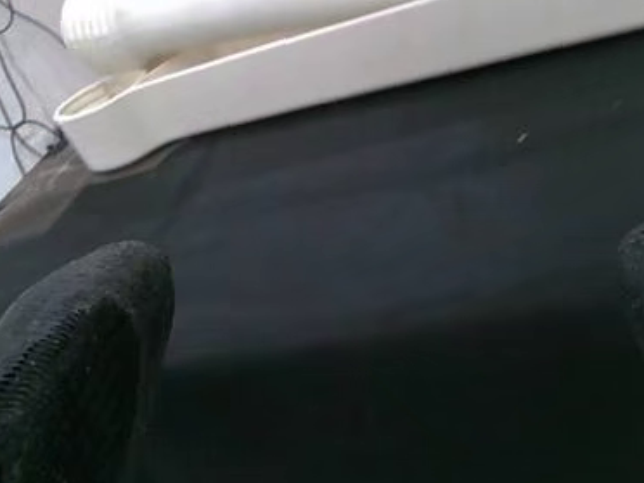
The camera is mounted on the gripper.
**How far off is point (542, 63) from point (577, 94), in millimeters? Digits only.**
39

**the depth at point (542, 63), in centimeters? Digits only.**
29.7

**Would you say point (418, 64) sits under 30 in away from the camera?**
yes

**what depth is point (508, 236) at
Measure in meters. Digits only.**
0.212

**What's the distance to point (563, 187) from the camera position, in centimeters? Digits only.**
22.2

